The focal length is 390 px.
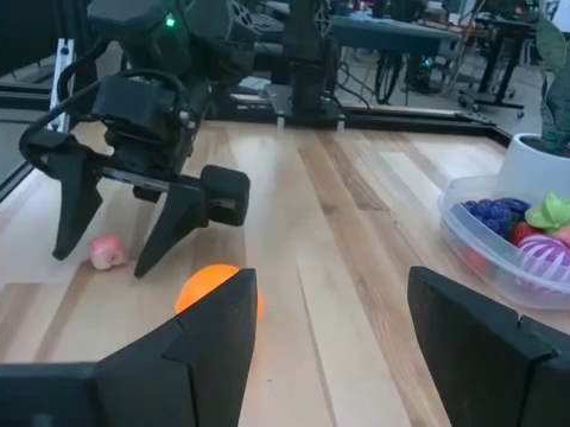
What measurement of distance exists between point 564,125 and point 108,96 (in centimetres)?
48.4

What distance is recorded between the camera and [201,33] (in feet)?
1.084

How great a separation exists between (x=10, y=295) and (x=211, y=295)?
0.258 metres

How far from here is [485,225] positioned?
31.4 centimetres

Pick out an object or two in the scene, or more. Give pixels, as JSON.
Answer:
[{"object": "orange fruit", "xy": [213, 285]}]

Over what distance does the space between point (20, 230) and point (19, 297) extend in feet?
0.294

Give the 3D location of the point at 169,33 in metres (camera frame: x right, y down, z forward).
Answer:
(-0.090, -0.140, 0.304)

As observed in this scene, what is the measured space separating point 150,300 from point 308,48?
46.4 centimetres

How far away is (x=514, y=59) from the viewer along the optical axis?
4.460 metres

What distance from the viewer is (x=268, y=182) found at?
0.468 metres

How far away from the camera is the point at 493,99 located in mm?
4672

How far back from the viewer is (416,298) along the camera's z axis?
98mm

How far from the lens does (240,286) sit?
92 mm

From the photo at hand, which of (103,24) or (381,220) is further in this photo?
(381,220)

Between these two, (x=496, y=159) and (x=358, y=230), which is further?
(x=496, y=159)

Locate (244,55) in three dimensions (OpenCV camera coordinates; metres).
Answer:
(-0.038, -0.150, 0.368)

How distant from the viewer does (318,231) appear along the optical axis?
1.255ft

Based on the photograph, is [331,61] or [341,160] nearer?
[341,160]
